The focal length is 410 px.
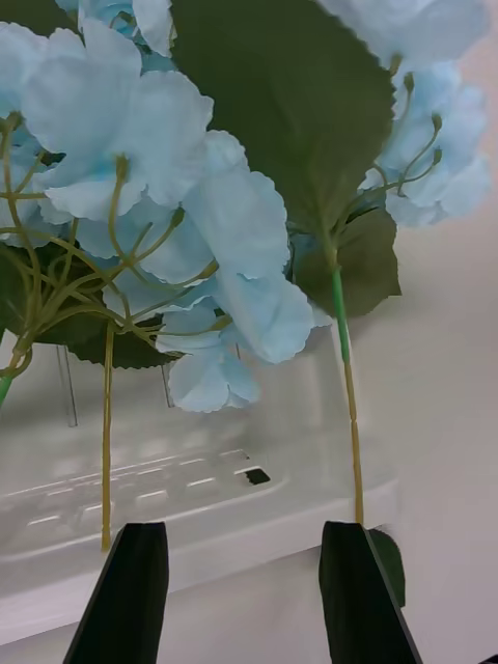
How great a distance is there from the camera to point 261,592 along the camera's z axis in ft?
0.893

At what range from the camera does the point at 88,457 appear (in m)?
0.246

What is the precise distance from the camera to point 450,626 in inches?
11.89

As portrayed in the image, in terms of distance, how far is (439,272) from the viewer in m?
0.339

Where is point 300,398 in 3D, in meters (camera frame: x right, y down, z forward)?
(0.038, 0.047, 0.288)

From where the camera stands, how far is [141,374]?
0.265m

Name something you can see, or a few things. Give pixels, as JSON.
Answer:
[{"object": "blue flowers", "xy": [156, 157]}]

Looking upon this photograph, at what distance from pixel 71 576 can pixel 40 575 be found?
1.2cm

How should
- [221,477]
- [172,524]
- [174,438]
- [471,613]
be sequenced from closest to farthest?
1. [172,524]
2. [221,477]
3. [174,438]
4. [471,613]

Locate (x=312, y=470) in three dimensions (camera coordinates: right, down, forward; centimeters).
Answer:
(3.2, 6.8, 19.9)

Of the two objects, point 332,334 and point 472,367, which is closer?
point 332,334

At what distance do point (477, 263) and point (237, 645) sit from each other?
34.8 cm

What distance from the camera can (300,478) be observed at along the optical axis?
7.53 inches

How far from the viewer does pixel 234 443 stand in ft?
0.874

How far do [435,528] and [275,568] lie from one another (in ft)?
0.426

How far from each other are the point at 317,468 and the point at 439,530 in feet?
0.582

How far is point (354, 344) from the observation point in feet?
1.022

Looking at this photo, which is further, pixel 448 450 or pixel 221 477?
pixel 448 450
